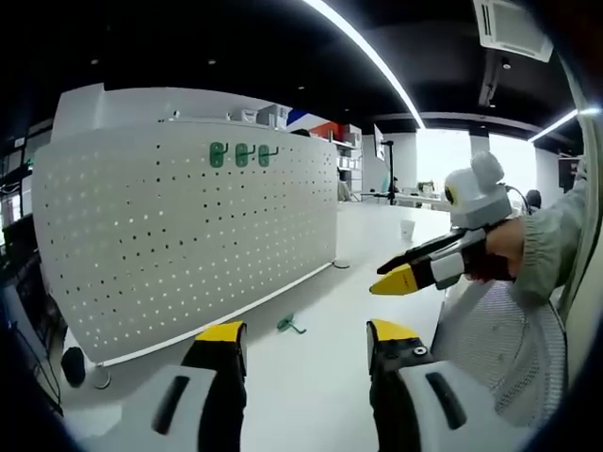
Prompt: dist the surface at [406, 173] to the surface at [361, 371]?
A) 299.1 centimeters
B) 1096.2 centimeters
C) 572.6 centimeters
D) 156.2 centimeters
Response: C

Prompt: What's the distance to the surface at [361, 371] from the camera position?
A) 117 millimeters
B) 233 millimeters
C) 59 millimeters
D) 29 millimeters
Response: B

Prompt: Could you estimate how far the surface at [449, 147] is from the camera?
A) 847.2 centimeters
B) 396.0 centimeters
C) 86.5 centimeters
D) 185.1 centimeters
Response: B

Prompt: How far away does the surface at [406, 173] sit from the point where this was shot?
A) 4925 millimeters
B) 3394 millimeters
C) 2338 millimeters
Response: A

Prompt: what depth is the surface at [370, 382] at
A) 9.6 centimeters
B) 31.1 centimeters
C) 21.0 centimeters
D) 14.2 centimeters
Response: C

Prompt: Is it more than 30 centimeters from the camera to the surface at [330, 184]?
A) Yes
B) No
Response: A

